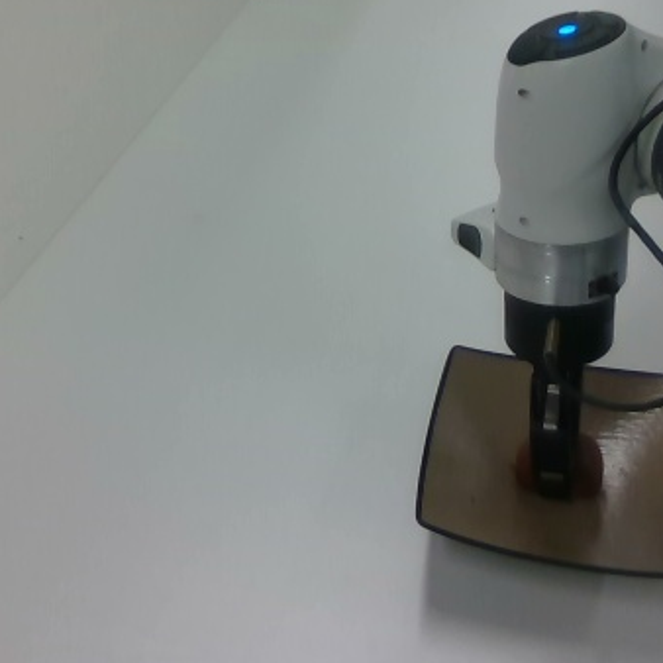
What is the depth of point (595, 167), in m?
0.742
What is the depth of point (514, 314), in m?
0.828
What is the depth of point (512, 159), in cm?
76.2
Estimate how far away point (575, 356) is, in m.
0.818
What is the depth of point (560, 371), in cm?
82.4
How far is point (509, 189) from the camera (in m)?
0.782
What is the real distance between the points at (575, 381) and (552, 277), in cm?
10.6
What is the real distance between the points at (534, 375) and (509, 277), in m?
0.093
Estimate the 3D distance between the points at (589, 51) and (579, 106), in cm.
3.3
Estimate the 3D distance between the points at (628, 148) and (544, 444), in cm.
21.5
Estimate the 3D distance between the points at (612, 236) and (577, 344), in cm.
8.4
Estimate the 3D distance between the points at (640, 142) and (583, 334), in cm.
13.6
